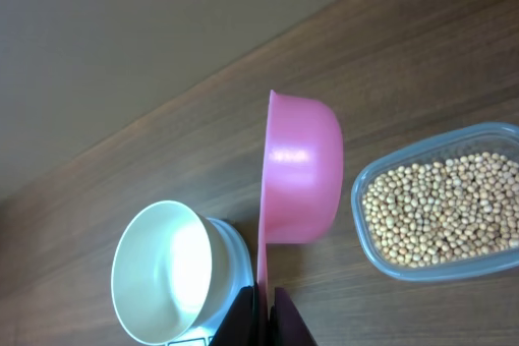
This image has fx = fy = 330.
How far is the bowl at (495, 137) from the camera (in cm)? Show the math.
True size ≈ 12.1 cm
Edge pixels: (443, 134), (481, 274)
Size in pixels = √((481 - 443)² + (274 - 134)²) = 145 px
Depth = focal length · true size / size in pixels = 330 · 12.1 / 145 = 27.5 cm
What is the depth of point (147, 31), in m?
0.482
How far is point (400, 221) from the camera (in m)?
0.304
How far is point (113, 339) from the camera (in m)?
0.543
